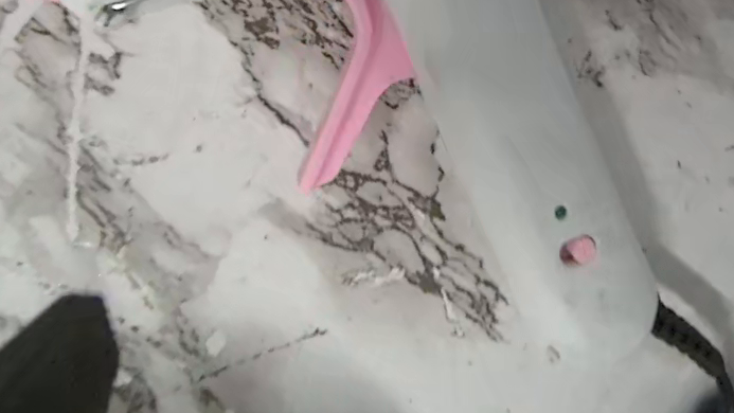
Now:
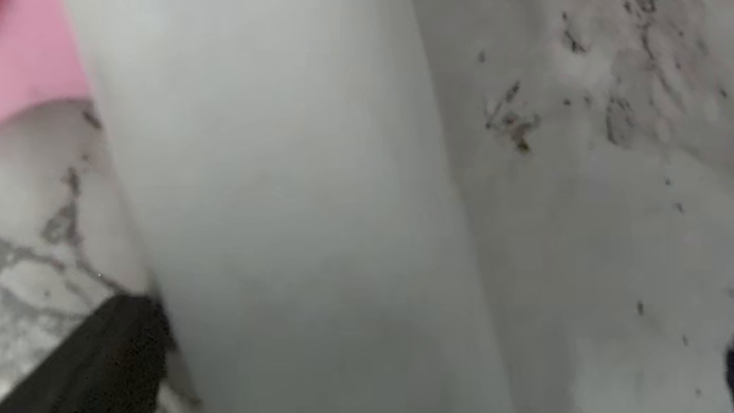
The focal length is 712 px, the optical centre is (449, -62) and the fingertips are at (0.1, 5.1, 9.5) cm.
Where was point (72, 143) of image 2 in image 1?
[382, 119]
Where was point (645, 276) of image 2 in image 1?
[678, 146]
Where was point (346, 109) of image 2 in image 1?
[527, 55]
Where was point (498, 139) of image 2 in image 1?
[585, 82]
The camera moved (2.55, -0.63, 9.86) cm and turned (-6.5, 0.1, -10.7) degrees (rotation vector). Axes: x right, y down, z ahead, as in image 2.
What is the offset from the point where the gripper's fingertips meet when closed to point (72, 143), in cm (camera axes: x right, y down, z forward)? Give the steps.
Match in image 1: (382, 119)
Lens distortion: small
Corrected for the turn = (382, 119) rotated by (6.5, -0.1, 10.7) degrees = (358, 20)
Parallax in x = 358 − 72 = 286 px
Pixels from centre = 358 − 449 = -91 px
Depth = (focal length × move right − pixels from centre × move ahead) ÷ parallax = (712 × 2.55 − (-91) × 9.86) ÷ 286 = (1815.6 − (-897.26)) ÷ 286 = 2712.86 ÷ 286 = 9.5 cm
Right of the camera = (x − centre x) × depth ÷ focal length = (72 − 449) × 9.5 ÷ 712 = -5.0 cm
Down from the camera = (y − centre y) × depth ÷ focal length = (143 − (-62)) × 9.5 ÷ 712 = 2.7 cm
Offset = (right, down, depth) − fingertips = (-5.0, 2.7, 9.5) − (0.1, 5.1, 9.5) = (-5.1, -2.4, 0.0) cm
Between the fingers? no
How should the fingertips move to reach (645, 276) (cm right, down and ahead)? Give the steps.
Match in image 1: (678, 146)
Lens distortion: small
Corrected for the turn = (678, 146) rotated by (6.5, -0.1, 10.7) degrees = (636, 98)
Parallax in y = 98 − 276 = -178 px
Pixels from centre = 98 − (-62) = 160 px
Depth = (focal length × move down − pixels from centre × move ahead) ÷ parallax = (712 × (-0.63) − 160 × 9.86) ÷ (-178) = (-448.56 − 1577.6) ÷ (-178) = -2026.16 ÷ (-178) = 11.4 cm
Right of the camera ≈ 3.2 cm
Down from the camera ≈ 5.1 cm
Offset = (right, down, depth) − fingertips = (3.2, 5.1, 11.4) − (0.1, 5.1, 9.5) = (3.1, 0.0, 1.9) cm
Between the fingers? no
